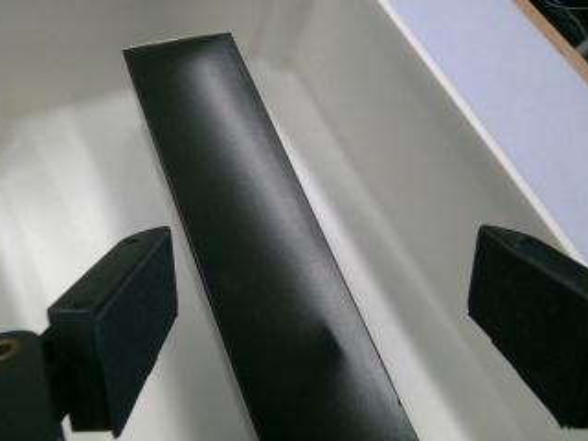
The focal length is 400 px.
> Distance of the long flat black box at (258, 256) from the lens (centimetres)?
Approx. 14.3 centimetres
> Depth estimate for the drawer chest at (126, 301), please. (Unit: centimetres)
No drawer chest in view
